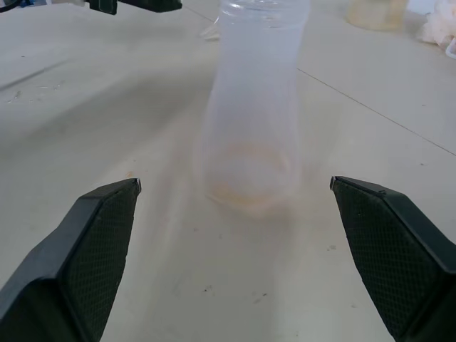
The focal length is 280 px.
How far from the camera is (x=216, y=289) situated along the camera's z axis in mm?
172

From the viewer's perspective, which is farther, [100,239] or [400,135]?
[400,135]

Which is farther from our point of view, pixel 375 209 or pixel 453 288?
pixel 375 209

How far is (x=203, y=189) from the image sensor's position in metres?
0.23

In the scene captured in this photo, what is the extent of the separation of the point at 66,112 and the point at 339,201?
0.31m

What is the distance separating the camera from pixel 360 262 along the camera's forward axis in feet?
0.27

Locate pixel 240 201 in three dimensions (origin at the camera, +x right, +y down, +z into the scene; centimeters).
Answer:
(1.3, 2.4, 22.2)

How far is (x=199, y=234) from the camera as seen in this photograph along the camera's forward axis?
0.657ft

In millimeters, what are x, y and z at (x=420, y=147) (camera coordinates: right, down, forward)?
(196, -23, 275)

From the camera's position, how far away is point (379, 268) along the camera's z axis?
0.07m

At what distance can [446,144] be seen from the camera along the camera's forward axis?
28.0cm

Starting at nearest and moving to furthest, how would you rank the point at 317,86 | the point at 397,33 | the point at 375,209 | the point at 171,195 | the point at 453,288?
the point at 453,288
the point at 375,209
the point at 171,195
the point at 317,86
the point at 397,33

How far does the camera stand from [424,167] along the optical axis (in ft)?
0.83

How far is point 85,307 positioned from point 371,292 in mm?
73

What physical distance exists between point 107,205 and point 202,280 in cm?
12.0

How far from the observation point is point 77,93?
340 mm

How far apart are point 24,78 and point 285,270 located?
399 mm

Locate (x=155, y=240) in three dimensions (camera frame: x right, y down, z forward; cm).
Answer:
(-4.8, 4.9, 19.8)

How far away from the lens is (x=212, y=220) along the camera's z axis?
0.21 m

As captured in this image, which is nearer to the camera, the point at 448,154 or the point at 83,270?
the point at 83,270

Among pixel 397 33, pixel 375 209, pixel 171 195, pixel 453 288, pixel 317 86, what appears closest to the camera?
pixel 453 288

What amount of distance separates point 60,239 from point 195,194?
0.17 m

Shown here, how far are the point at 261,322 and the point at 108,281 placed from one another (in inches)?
4.55
